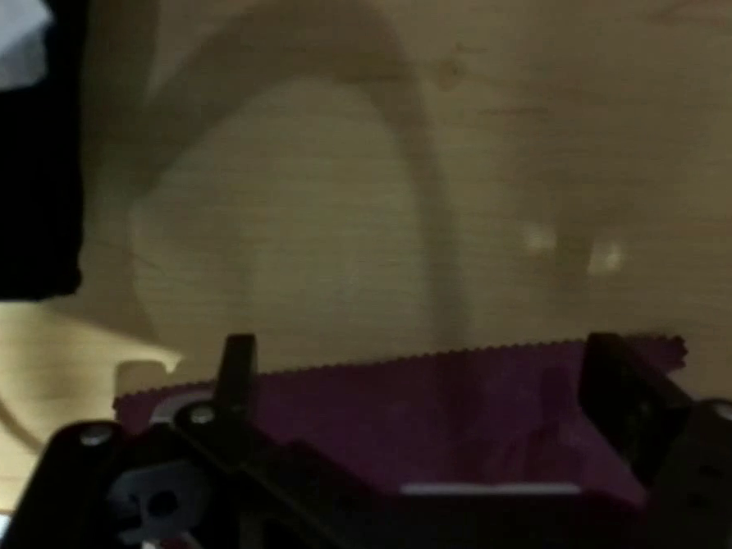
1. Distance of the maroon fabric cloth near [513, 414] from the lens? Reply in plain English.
From the lens, the maroon fabric cloth near [513, 414] is about 0.186 m away.
